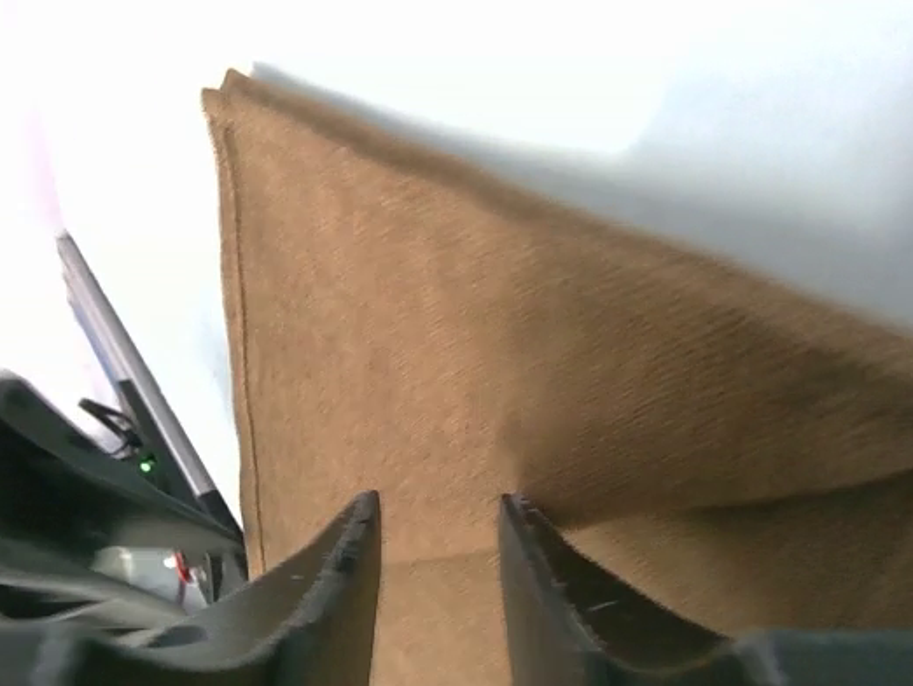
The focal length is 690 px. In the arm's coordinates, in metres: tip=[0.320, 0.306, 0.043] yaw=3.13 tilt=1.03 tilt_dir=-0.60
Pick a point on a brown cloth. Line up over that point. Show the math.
Brown cloth: at (455, 342)
Spot straight below the gripper: (517, 455)
Offset right in the image: about -0.022 m
Offset up in the image: about 0.022 m
Image right, in the arm's axes = (cos(yaw), sin(yaw)) = (cos(3.13), sin(3.13)) = (-1.000, 0.012)
Image up, in the arm's axes = (-sin(yaw), cos(yaw)) = (-0.012, -1.000)
Move = offset right * image right + offset up * image up = -0.022 * (-1.000, 0.012) + 0.022 * (-0.012, -1.000) = (0.022, -0.022) m
Target = tip + move = (0.320, 0.306) + (0.022, -0.022) = (0.342, 0.284) m
Distance to move = sqrt(0.022^2 + (-0.022)^2) = 0.031 m
Lined up before moving (within 0.02 m)? 0.031 >= 0.02, so no
